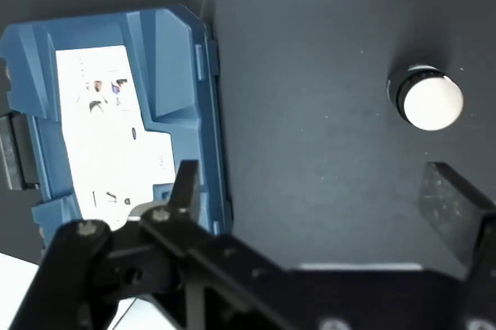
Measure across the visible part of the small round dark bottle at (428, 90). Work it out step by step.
Real span ≈ 6.0 cm
Endpoints: (403, 119), (444, 73)
Span in pixels = sqrt((444 - 403)^2 + (119 - 73)^2) = 62 px
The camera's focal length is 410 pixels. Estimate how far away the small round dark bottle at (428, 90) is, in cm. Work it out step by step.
Distance from the camera = focal length * real span / span in pixels = 410 * 6.0 / 62 = 39.7 cm
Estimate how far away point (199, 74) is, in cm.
49.9
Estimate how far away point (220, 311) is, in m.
0.101
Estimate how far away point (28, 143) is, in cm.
61.2
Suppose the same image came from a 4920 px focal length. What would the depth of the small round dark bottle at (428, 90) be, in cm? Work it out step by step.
Distance from the camera = focal length * real span / span in pixels = 4920 * 6.0 / 62 = 476.1 cm
